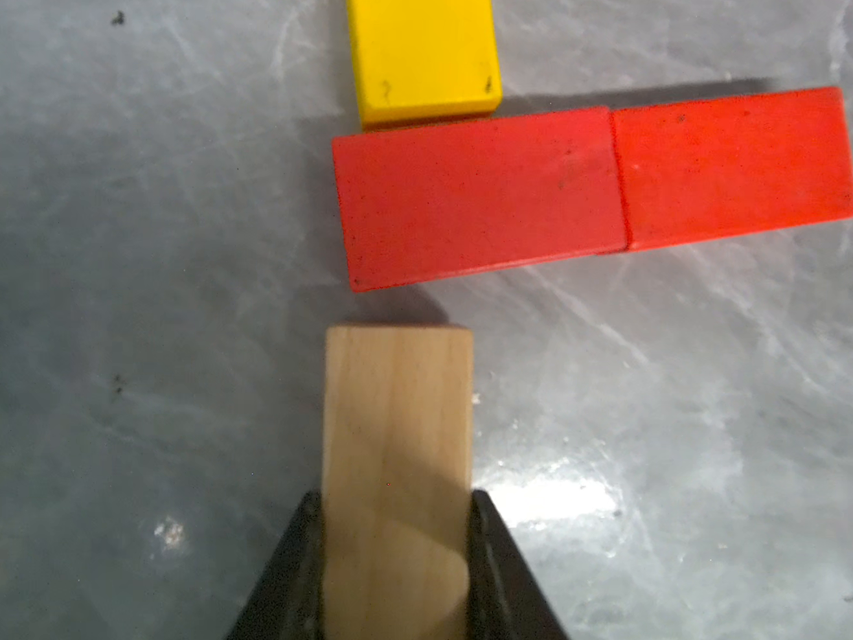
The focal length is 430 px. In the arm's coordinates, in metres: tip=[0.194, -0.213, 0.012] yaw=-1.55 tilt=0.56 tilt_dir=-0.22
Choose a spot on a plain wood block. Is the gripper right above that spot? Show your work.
Plain wood block: pixel (396, 447)
Going straight down, the gripper lands at: (403, 511)
Error right in the picture ≈ -0.005 m
Error up in the picture ≈ 0.018 m
Picture right, in the arm's axes = (cos(yaw), sin(yaw)) = (cos(-1.55), sin(-1.55)) = (0.021, -1.000)
Picture up, in the arm's axes = (-sin(yaw), cos(yaw)) = (1.000, 0.021)
Move = error right × picture right + error up × picture up = -0.005 × (0.021, -1.000) + 0.018 × (1.000, 0.021) = (0.018, 0.005) m
New position = tip + move = (0.194, -0.213) + (0.018, 0.005) = (0.212, -0.208) m
Distance to move = √(0.018² + 0.005²) = 0.019 m
Lined up (within 0.02 m)? 0.019 < 0.02, so yes
